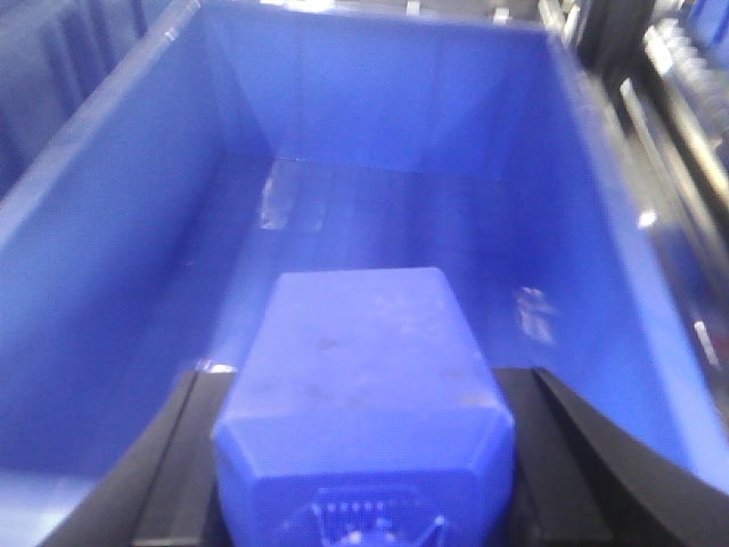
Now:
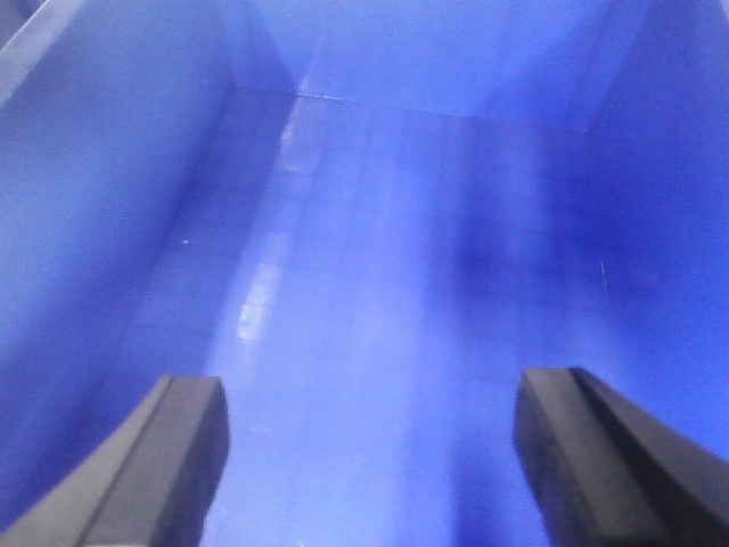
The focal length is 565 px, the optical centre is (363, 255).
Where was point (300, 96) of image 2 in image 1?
[276, 159]
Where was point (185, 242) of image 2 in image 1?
[188, 264]
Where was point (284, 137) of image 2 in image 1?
[265, 190]
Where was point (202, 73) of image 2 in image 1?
[200, 142]
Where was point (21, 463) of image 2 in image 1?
[69, 417]
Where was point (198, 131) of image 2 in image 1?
[197, 185]
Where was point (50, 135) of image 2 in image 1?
[102, 177]
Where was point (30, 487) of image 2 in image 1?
[73, 439]
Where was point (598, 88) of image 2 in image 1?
[504, 147]
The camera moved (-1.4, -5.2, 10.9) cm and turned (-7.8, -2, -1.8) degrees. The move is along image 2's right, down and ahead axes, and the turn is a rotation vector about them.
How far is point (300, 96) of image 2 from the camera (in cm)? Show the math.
In image 1: (276, 159)
Lens distortion: small
With the camera's turn undone = (276, 159) rotated by (7.8, 2, 1.8) degrees = (298, 76)
Shift in y = 76 − 96 = -20 px
Pixels from centre = 76 − 255 = -179 px
Depth = (focal length × move down − pixels from centre × move ahead) / shift = (565 × (-5.2) − (-179) × 10.9) / (-20) = (-2938 − (-1951.1)) / (-20) = -986.9 / (-20) = 49.3 cm
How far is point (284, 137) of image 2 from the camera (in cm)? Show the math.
In image 1: (265, 190)
Lens distortion: small
With the camera's turn undone = (265, 190) rotated by (7.8, 2, 1.8) degrees = (286, 108)
Shift in y = 108 − 137 = -29 px
Pixels from centre = 108 − 255 = -147 px
Depth = (focal length × move down − pixels from centre × move ahead) / shift = (565 × (-5.2) − (-147) × 10.9) / (-29) = (-2938 − (-1602.3)) / (-29) = -1335.7 / (-29) = 46.1 cm
